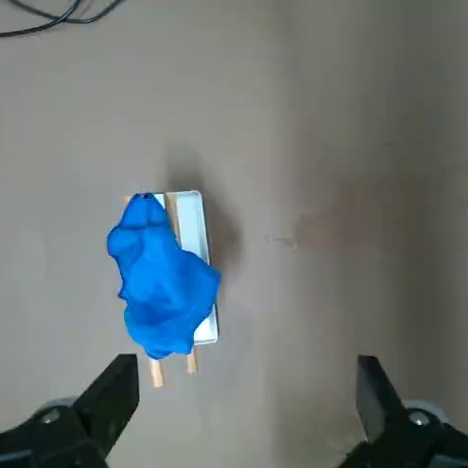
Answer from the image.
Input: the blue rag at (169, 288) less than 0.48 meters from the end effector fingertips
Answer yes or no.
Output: yes
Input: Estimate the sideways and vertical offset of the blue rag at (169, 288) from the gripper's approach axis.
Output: left: 0.112 meters, down: 0.040 meters
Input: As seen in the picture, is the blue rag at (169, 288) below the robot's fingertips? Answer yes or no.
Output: no
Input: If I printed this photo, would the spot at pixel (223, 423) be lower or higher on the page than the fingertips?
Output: lower
